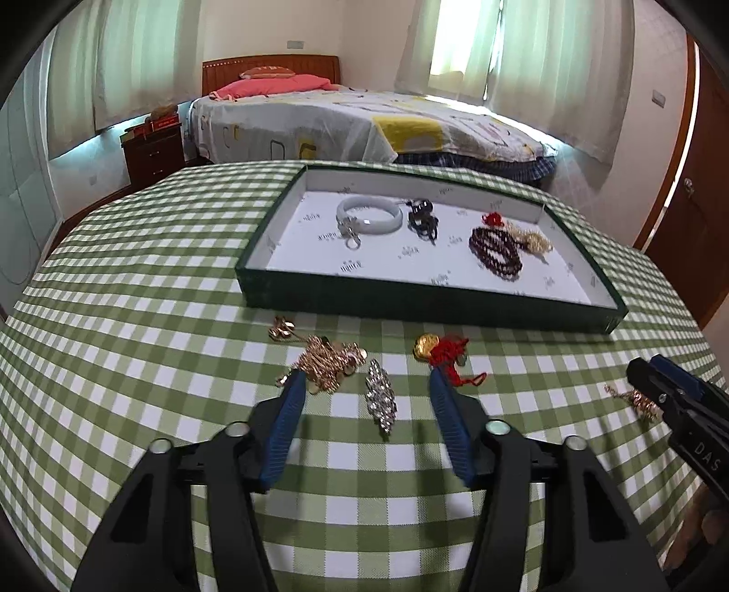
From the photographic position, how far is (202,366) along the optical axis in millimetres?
147

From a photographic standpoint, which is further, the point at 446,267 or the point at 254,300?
the point at 446,267

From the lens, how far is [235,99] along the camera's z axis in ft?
4.274

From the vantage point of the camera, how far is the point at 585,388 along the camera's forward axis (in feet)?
0.517

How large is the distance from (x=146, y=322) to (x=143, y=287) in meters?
0.048

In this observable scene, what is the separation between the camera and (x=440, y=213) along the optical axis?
31.1cm

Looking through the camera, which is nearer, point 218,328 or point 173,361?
point 173,361

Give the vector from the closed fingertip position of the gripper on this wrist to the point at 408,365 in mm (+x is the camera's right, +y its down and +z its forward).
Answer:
(25, 2, 35)

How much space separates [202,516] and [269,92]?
2.129 metres

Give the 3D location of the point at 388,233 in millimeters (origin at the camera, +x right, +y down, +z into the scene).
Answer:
(20, -69, 265)

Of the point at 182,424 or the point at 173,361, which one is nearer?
the point at 182,424

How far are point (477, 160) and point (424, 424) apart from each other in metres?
0.874

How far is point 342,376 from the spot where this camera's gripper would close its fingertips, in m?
0.030

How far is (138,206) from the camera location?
299mm

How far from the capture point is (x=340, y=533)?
9.5 centimetres

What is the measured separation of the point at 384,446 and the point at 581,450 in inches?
3.75

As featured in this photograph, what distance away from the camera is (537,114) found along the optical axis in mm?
1110

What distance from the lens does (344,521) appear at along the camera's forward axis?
0.326 ft

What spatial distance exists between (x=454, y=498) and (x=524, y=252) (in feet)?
0.864

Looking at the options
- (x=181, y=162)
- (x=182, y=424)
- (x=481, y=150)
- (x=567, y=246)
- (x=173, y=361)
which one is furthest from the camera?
(x=181, y=162)

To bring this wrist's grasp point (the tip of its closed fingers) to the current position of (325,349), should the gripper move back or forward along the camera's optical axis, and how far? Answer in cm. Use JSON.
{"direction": "forward", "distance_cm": 3.2}

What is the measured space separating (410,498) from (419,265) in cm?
17.9

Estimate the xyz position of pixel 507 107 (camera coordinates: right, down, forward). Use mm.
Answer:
(860, -1216, 1243)

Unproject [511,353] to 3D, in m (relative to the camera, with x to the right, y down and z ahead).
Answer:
(0.102, 0.034, 0.178)

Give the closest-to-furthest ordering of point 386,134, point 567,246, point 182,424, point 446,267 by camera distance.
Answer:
1. point 182,424
2. point 446,267
3. point 567,246
4. point 386,134

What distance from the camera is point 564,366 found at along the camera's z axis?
0.172m

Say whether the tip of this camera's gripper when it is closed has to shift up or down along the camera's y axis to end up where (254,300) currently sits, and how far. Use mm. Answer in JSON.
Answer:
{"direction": "up", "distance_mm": 38}
